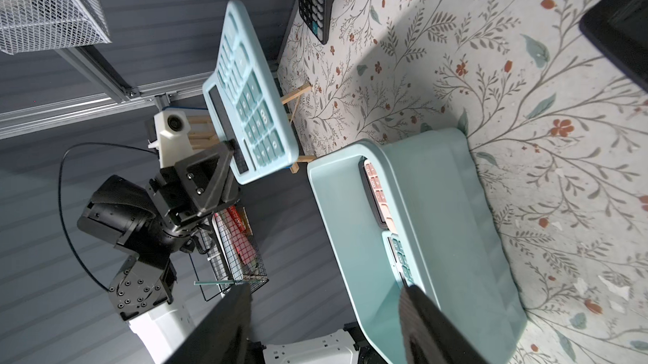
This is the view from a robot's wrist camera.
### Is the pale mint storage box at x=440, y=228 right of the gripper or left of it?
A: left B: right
B

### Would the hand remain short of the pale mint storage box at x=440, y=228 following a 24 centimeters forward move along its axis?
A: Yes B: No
B

